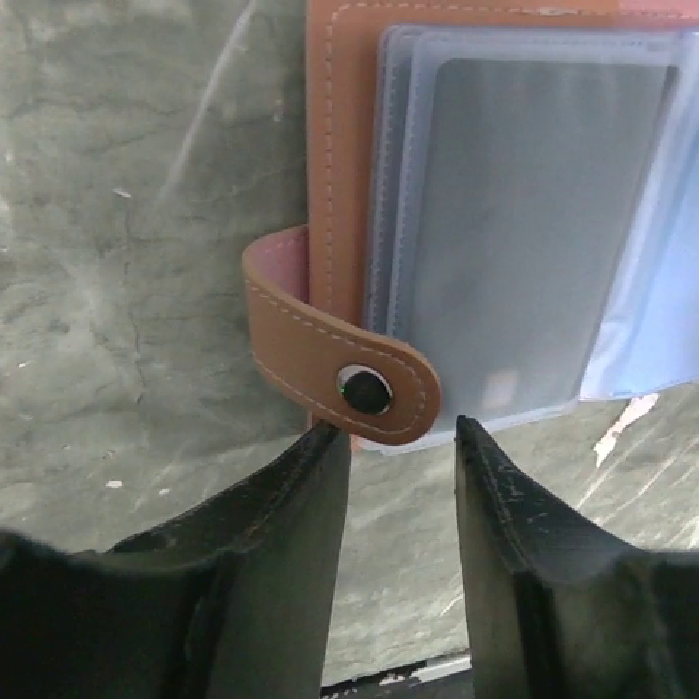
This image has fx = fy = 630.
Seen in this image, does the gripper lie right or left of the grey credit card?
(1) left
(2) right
1
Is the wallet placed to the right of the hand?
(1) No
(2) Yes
2
